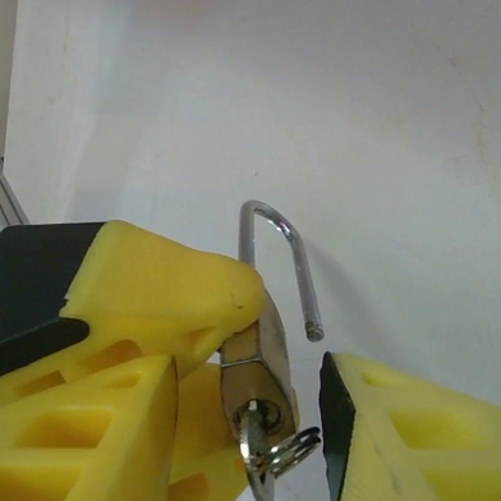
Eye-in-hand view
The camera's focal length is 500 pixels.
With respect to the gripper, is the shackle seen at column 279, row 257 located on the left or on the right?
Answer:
Right
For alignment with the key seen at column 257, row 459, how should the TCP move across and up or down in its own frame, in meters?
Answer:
0.001 m to the right, 0.008 m down
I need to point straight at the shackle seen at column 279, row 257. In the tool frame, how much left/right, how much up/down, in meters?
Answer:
0.012 m to the right, 0.044 m down
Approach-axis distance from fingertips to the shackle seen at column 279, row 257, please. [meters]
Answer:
Approximately 0.108 m
